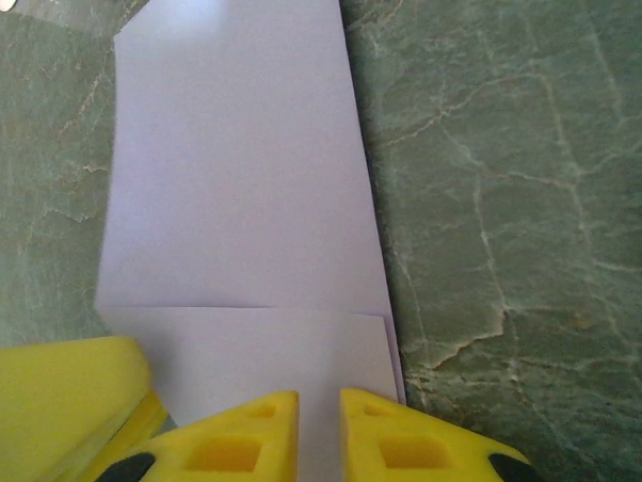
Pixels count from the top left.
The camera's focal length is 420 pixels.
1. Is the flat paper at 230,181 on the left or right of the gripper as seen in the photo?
Left.
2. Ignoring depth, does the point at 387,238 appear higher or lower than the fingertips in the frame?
Higher.
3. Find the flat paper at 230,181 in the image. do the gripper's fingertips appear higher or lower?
Lower.
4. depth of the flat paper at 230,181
4.4 inches.
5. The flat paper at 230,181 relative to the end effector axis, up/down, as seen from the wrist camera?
Up 1.6 inches.
